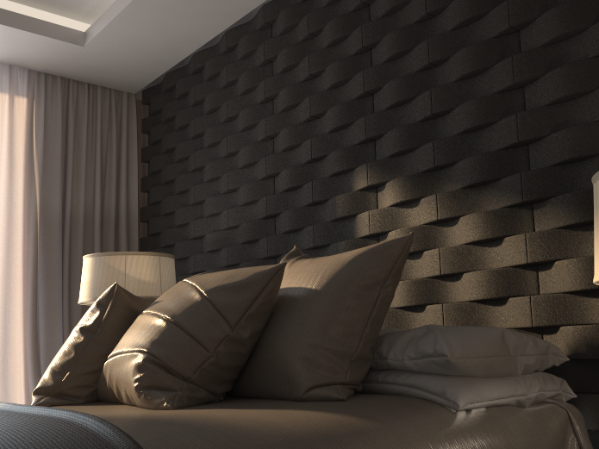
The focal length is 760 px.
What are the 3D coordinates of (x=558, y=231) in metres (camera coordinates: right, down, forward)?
(0.80, 0.02, 2.27)

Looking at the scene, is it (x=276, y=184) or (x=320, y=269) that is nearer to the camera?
(x=320, y=269)

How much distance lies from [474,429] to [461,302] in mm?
816

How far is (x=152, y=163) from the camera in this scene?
4.97 m

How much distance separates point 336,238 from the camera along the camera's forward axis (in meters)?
3.27

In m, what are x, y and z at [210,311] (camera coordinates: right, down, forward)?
(-0.25, 0.25, 2.21)

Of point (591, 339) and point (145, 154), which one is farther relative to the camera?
point (145, 154)

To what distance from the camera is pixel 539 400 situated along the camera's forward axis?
2104 mm

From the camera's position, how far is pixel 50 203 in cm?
481

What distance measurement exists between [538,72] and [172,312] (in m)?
1.36

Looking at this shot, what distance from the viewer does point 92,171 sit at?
16.7ft

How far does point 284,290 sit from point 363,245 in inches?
33.8

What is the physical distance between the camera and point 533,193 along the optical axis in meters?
2.35

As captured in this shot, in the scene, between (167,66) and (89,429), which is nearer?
(89,429)

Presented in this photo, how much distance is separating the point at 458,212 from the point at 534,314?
492 millimetres

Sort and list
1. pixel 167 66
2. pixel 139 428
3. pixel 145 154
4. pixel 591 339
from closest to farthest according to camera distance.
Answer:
pixel 139 428 < pixel 591 339 < pixel 167 66 < pixel 145 154

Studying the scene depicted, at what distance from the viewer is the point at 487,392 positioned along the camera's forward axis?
1.98m

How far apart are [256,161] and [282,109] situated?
0.34 metres

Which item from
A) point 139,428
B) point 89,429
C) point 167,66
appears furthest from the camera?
point 167,66

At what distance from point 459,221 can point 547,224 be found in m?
0.39

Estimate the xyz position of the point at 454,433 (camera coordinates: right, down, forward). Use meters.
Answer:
(0.37, 0.51, 1.82)

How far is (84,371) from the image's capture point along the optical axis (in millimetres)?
2501

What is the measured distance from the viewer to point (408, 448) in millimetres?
1722
